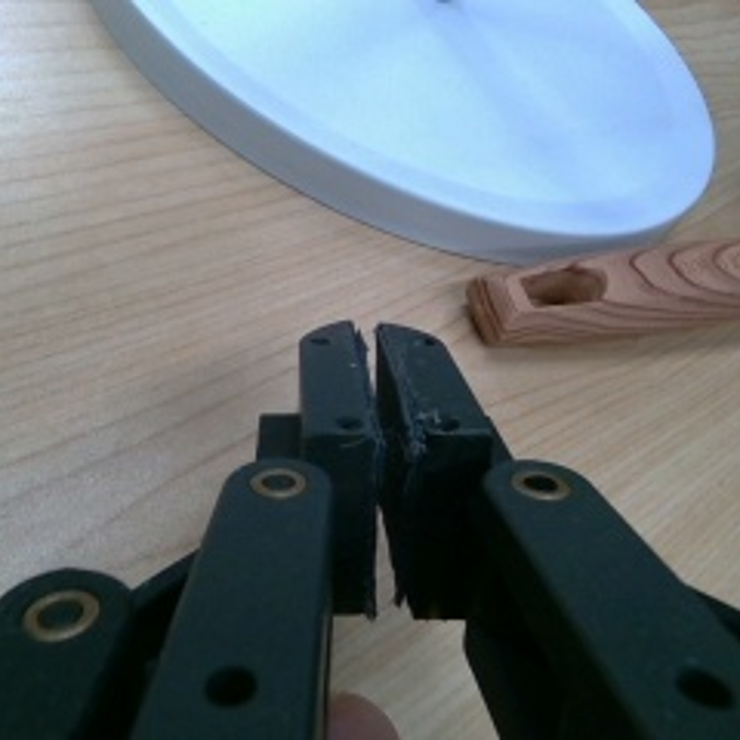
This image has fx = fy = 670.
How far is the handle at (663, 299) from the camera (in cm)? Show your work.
Actual size ≈ 1.9 cm
Opposite edges: (656, 249), (667, 328)
Size in the image = √((667 - 656)² + (328 - 249)²) = 80 px
Depth = focal length × actual size / size in the image = 670 × 1.9 / 80 = 15.9 cm
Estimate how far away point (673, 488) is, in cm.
14.2
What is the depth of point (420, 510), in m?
0.077
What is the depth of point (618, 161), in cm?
18.9
